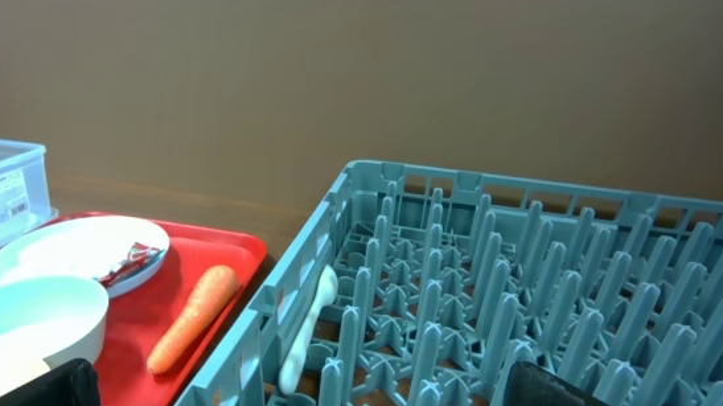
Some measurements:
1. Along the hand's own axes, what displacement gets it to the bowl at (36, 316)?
23.5 centimetres left, then 16.0 centimetres down, then 23.5 centimetres forward
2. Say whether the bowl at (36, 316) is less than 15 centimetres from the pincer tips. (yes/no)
no
